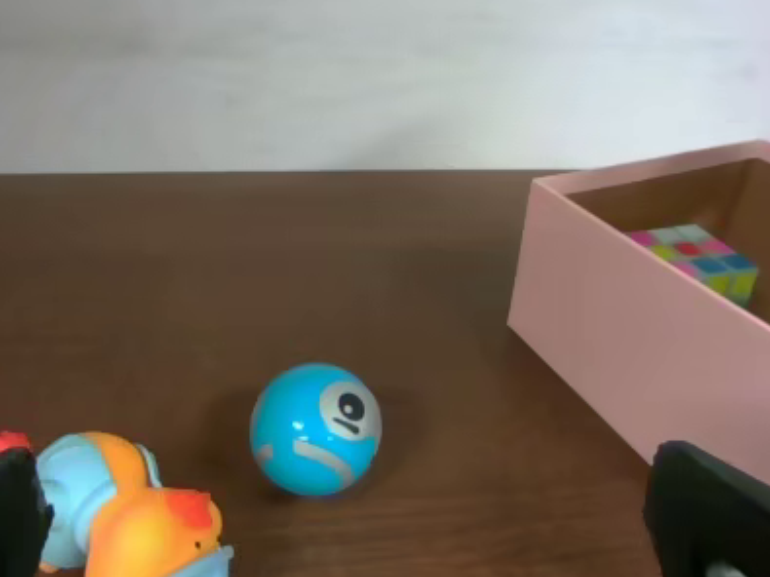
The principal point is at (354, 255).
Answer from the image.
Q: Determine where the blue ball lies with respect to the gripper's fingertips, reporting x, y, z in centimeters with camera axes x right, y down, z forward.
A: (-1.5, 3.3, 16.5)
